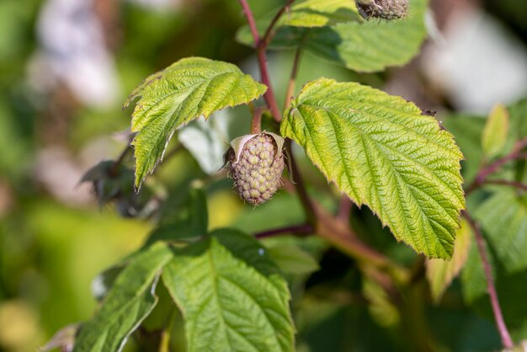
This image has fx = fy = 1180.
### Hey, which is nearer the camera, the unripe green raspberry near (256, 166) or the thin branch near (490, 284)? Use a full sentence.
Weighing the unripe green raspberry near (256, 166) against the thin branch near (490, 284) for camera distance, the nearer is the unripe green raspberry.

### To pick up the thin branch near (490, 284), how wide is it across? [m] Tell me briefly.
The thin branch near (490, 284) is roughly 0.002 m across.

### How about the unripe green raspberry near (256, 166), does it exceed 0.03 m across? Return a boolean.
False

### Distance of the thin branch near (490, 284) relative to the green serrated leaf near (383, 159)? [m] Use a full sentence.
Between the green serrated leaf near (383, 159) and the thin branch near (490, 284), the distance is 0.070 m.

